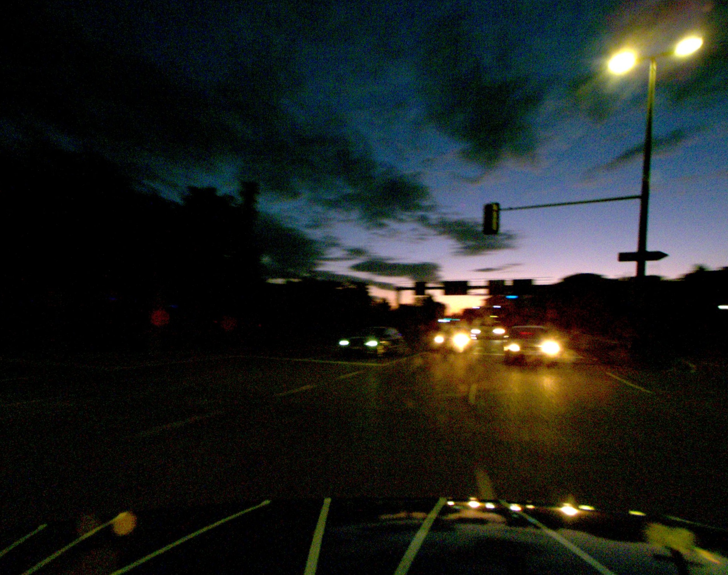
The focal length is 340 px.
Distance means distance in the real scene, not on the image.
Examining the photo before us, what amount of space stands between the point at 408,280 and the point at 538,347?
43883 mm

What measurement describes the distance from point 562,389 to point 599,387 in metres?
1.18

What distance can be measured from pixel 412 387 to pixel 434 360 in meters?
7.25

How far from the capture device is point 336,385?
8.90m

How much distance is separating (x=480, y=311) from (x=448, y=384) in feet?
111

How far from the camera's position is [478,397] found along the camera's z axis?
7.87 meters

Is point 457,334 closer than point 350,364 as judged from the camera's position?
No

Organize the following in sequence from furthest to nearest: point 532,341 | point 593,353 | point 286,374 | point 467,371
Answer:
point 593,353
point 532,341
point 467,371
point 286,374

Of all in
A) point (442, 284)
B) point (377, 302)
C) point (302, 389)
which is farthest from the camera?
point (442, 284)

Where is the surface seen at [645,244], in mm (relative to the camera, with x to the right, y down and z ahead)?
(10030, -1453, 13621)

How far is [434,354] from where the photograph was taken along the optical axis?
18.7 m

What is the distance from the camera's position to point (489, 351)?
21222 mm

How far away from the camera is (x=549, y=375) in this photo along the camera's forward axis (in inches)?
454

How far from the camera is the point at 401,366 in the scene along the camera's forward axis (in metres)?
13.3

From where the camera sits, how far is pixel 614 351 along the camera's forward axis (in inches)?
715

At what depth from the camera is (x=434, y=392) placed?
27.5 feet

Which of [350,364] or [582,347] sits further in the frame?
[582,347]

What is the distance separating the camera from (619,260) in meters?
13.8

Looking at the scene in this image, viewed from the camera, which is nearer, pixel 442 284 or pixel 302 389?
pixel 302 389

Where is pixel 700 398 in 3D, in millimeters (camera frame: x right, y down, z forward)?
(7530, 2535, 8267)

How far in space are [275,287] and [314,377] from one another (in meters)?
27.3

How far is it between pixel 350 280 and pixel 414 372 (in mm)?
37701

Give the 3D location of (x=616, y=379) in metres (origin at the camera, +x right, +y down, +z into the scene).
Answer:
(7.56, 2.80, 10.85)
